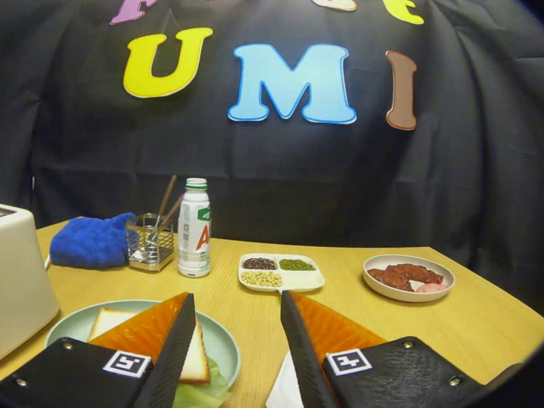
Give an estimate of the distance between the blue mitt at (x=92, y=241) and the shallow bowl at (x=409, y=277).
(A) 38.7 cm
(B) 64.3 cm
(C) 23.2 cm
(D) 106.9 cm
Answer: B
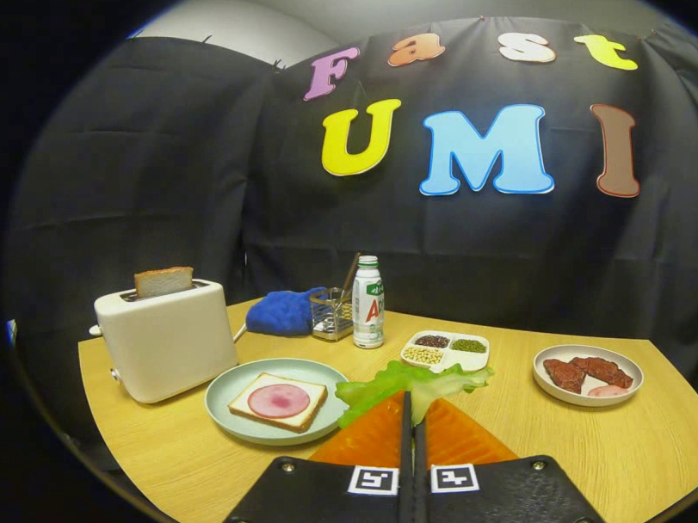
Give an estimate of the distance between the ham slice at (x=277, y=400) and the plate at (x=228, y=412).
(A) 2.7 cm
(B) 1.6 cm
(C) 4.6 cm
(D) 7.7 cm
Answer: D
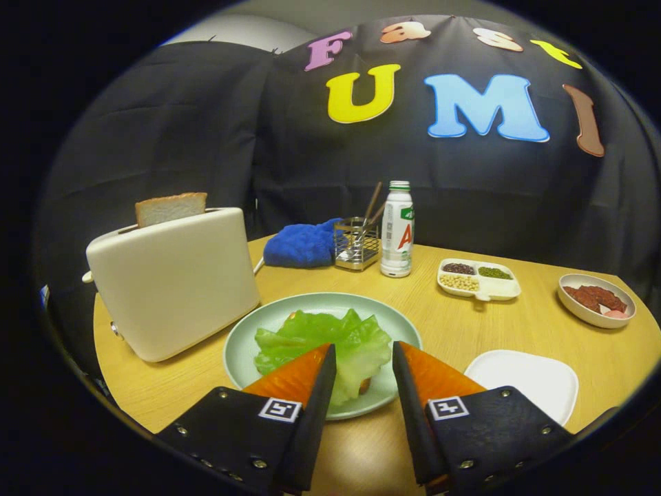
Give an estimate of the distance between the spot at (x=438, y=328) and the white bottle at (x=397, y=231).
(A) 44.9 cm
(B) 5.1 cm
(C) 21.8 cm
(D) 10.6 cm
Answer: C
